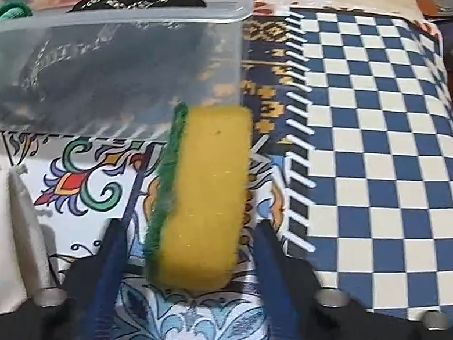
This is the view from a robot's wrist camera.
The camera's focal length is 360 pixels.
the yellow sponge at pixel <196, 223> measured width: 2.9 cm.
